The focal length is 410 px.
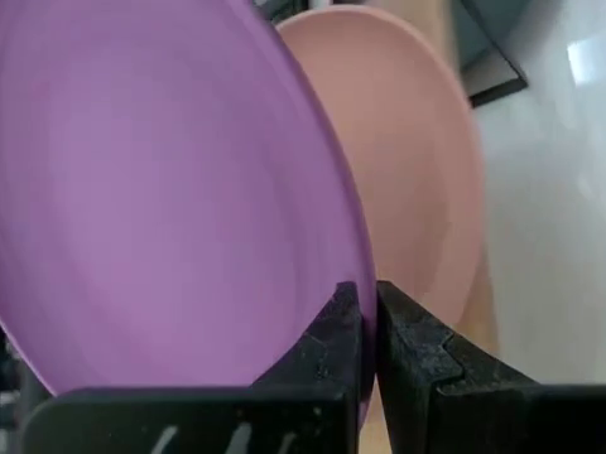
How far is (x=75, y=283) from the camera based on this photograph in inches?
7.08

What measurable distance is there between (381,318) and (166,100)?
3.66 inches

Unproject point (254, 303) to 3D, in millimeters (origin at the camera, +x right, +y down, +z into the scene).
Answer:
(-15, 25, 134)

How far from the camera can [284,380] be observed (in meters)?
0.059

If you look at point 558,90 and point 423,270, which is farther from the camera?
point 558,90

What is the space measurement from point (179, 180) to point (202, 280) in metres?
0.035

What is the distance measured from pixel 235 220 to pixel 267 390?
97mm

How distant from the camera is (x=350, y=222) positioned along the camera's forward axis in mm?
93

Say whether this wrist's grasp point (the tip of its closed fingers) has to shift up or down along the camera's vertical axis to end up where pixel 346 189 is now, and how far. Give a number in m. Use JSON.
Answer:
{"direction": "up", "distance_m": 0.028}

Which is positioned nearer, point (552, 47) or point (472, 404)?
point (472, 404)

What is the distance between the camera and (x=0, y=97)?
169 millimetres

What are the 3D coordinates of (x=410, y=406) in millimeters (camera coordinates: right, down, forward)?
(19, 32, 71)

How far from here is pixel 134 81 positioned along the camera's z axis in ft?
0.439

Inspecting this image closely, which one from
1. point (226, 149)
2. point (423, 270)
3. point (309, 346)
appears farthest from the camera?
point (423, 270)

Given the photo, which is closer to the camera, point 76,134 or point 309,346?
point 309,346

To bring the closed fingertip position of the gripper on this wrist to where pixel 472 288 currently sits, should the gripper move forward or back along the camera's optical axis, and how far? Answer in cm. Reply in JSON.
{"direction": "forward", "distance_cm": 3.2}

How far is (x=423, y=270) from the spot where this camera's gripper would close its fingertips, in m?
0.054

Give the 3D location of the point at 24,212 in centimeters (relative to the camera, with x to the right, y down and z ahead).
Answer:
(-11.8, -0.6, 18.2)

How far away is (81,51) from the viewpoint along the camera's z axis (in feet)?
0.462

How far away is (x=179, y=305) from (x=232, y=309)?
0.084 feet

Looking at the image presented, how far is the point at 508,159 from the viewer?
10.82 inches

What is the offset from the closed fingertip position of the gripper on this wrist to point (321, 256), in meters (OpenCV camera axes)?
(-0.014, -0.012, 0.003)

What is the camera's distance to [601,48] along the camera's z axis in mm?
239

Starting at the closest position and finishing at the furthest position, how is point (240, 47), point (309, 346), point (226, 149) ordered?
point (309, 346), point (240, 47), point (226, 149)

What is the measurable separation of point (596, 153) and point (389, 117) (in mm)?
161

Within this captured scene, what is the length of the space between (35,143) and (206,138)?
89 millimetres

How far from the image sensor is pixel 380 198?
0.173 meters
